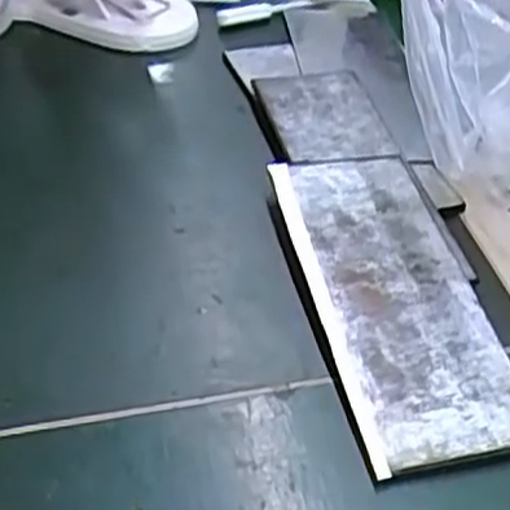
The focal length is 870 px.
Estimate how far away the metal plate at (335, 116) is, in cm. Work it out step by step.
Edge pixels: (252, 80), (399, 154)
Physical span ≈ 10.7 cm
Span in the image = sqrt((399 - 252)^2 + (154 - 80)^2) = 165 px
Distance = focal length * physical span / span in the image = 870 * 10.7 / 165 = 56.4 cm
